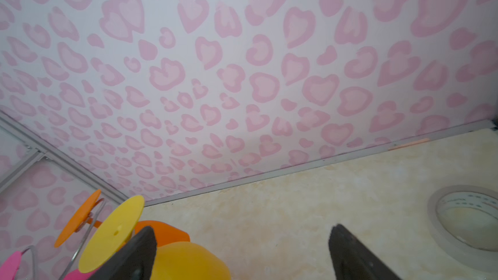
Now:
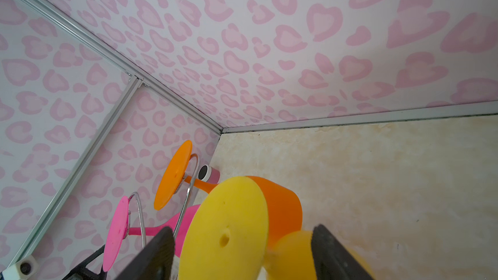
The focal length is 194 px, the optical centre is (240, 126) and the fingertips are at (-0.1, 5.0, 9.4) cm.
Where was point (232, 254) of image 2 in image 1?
[121, 234]
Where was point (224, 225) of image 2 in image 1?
[118, 224]
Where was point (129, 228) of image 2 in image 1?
out of view
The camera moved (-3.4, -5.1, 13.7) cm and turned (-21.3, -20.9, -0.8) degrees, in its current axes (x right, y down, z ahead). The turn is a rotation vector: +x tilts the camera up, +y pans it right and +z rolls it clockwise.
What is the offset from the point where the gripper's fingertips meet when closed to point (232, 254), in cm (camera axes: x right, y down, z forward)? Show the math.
In image 1: (121, 234)
Lens distortion: small
With the camera's turn undone = (121, 234) rotated by (21.3, 20.9, 0.8) degrees = (211, 144)
Disparity in y = 144 - 254 = -110 px
Pixels from centre = 144 - 126 = 18 px
Depth = (focal length * move down - pixels from centre * move ahead) / disparity = (194 * (-5.1) - 18 * 13.7) / (-110) = (-989.4 - 246.6) / (-110) = -1236 / (-110) = 11.2 cm
Right of the camera ~ -0.5 cm
Down from the camera ~ 6.9 cm
Offset = (right, down, depth) - fingertips = (-0.5, 6.9, 11.2) - (-0.1, 5.0, 9.4) = (-0.4, 1.9, 1.8) cm
Between the fingers? no
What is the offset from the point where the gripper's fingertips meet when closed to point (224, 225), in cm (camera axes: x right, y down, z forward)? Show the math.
In image 1: (118, 224)
Lens distortion: small
With the camera's turn undone = (118, 224) rotated by (21.3, 20.9, 0.8) degrees = (208, 136)
Disparity in y = 136 - 225 = -89 px
Pixels from centre = 136 - 126 = 10 px
Depth = (focal length * move down - pixels from centre * move ahead) / disparity = (194 * (-5.1) - 10 * 13.7) / (-89) = (-989.4 - 137) / (-89) = -1126.4 / (-89) = 12.7 cm
Right of the camera ~ -1.1 cm
Down from the camera ~ 6.1 cm
Offset = (right, down, depth) - fingertips = (-1.1, 6.1, 12.7) - (-0.1, 5.0, 9.4) = (-1.0, 1.1, 3.3) cm
Between the fingers? no
